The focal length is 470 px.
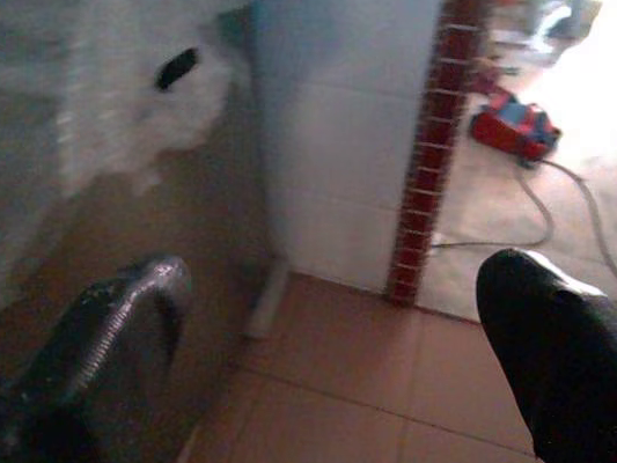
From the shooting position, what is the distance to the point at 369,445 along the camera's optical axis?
0.80 meters

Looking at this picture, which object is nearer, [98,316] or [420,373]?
[98,316]

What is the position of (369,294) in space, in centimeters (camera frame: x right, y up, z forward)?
(13.3, -13.6, 101.6)

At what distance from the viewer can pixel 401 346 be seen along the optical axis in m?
0.92

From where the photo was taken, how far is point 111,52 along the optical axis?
0.33 meters

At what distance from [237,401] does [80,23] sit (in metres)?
0.69

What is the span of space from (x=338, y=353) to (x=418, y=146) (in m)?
0.41

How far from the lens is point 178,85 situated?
0.40m

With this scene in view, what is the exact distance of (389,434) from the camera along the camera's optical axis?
811 mm

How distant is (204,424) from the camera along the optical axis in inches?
31.93

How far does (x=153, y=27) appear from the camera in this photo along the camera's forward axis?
1.208 ft

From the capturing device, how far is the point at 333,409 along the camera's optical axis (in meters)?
0.84

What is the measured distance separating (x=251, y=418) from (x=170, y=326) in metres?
0.80

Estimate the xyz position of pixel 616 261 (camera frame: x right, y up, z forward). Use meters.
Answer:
(0.737, -0.071, 1.121)

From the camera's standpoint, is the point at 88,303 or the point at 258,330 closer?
the point at 88,303

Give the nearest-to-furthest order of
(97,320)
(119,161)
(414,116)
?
(97,320) → (119,161) → (414,116)

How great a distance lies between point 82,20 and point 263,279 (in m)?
0.69
